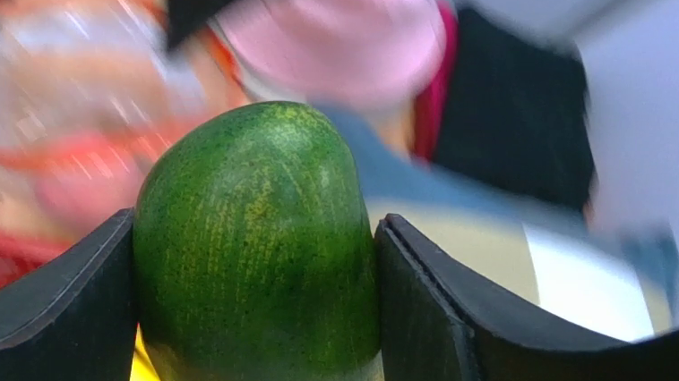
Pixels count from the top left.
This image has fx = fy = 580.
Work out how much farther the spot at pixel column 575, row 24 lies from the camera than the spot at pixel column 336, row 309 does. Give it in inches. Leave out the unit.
28.8

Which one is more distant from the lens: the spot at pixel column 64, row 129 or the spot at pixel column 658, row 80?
spot at pixel column 658, row 80

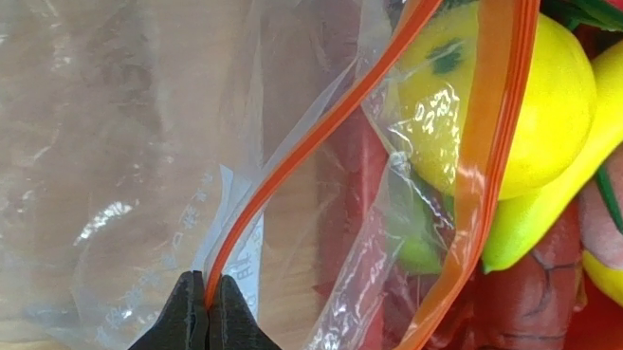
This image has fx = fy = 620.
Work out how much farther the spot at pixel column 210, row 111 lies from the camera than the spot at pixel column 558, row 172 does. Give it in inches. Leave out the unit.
2.5

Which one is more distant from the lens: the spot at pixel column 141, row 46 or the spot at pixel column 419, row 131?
spot at pixel column 141, row 46

